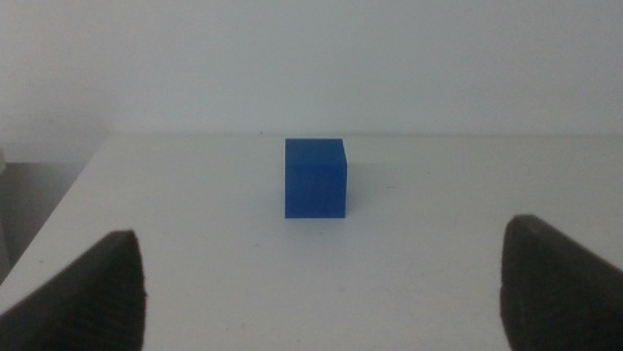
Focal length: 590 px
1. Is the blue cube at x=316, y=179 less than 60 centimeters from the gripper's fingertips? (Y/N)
Y
